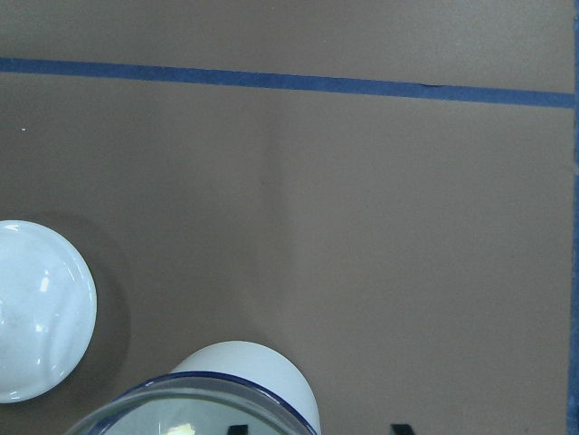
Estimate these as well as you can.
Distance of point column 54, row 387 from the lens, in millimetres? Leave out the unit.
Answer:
259
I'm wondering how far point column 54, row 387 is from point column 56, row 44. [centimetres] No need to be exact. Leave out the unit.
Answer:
22
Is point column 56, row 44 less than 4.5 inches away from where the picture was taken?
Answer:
No.
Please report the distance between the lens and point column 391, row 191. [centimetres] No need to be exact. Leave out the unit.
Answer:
26
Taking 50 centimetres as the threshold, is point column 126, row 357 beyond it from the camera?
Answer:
No.
